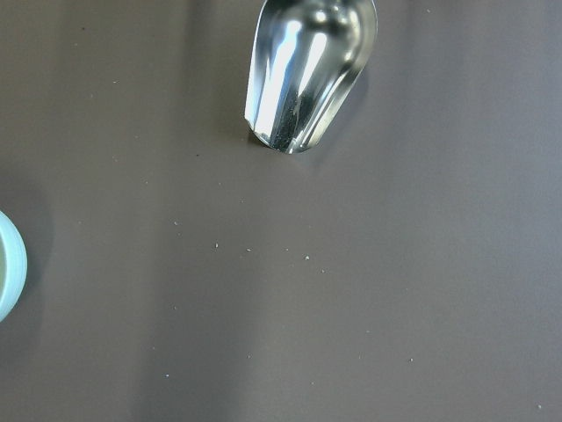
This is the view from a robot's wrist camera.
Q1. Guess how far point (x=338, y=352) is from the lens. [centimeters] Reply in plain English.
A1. From the viewpoint of this photo, point (x=338, y=352) is 34.7 cm away.

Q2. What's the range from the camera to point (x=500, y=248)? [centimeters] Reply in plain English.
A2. From the lens, point (x=500, y=248) is about 34.2 cm away.

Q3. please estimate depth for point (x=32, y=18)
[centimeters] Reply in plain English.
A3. The distance between the camera and point (x=32, y=18) comes out to 39.0 cm.

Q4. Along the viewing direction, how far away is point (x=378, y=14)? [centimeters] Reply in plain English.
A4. Point (x=378, y=14) is at a depth of 36.5 cm.

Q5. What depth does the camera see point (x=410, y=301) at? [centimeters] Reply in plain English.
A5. Measured from the camera, point (x=410, y=301) is 34.5 cm away.

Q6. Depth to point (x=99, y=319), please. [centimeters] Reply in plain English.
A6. The camera is separated from point (x=99, y=319) by 36.5 cm.

